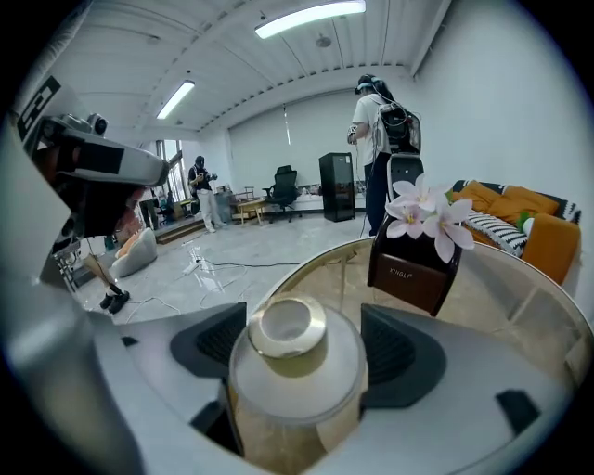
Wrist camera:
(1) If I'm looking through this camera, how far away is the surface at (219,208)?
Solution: 3.38 m
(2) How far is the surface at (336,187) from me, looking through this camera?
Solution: 2.09 m
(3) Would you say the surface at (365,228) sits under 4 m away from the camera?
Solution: Yes
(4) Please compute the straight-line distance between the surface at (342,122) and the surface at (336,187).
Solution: 1.72 m
